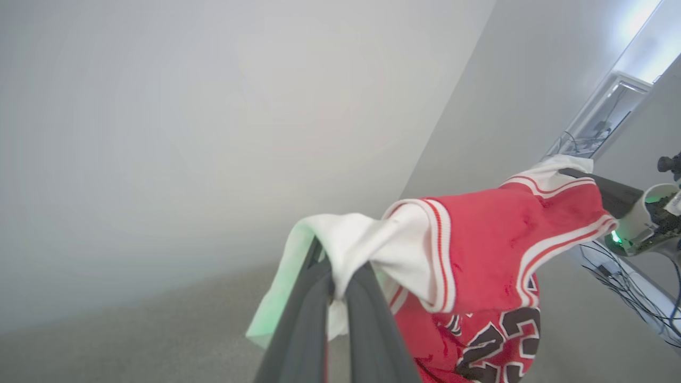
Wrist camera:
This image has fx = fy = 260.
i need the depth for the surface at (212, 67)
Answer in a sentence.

I'd estimate 28.7cm.

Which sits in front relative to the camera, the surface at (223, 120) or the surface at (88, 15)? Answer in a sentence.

The surface at (88, 15) is in front.

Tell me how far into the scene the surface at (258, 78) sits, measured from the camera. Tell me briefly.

Roughly 31.8cm from the viewpoint.

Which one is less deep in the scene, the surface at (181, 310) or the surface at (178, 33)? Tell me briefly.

Looks like the surface at (178, 33).

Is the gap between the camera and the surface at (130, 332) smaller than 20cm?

no

